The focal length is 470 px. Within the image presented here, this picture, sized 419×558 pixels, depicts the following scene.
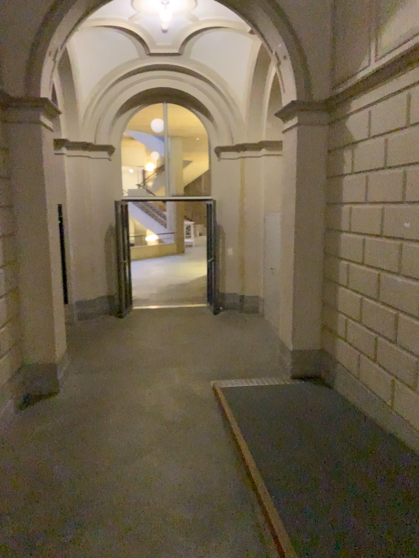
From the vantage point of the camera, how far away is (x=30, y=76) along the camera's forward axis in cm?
458

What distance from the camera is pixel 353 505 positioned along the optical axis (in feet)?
9.13

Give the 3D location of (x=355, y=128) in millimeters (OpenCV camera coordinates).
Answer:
(1385, -1360, 4383)

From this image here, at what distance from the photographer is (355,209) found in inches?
174

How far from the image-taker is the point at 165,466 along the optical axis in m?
3.66

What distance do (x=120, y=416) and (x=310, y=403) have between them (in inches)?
73.6

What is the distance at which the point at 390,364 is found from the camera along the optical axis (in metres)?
3.78

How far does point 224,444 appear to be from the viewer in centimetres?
400

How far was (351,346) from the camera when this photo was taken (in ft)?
15.1

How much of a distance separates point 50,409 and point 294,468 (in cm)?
255

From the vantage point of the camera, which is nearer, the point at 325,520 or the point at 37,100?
the point at 325,520

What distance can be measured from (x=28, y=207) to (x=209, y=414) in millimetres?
2799

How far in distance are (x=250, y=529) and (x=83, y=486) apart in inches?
50.3

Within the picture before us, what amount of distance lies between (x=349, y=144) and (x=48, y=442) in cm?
392

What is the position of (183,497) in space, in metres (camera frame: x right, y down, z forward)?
(-0.18, 1.58, 3.28)

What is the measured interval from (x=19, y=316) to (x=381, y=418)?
11.8ft

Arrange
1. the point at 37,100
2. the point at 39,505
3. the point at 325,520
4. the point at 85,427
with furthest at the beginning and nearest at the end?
the point at 37,100 → the point at 85,427 → the point at 39,505 → the point at 325,520

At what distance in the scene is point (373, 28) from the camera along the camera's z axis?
395cm

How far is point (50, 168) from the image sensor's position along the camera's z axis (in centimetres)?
495

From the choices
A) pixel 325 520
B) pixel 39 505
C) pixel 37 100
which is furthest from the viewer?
pixel 37 100

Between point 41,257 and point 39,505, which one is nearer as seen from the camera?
point 39,505

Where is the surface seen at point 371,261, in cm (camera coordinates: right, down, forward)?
(143, -10, 409)
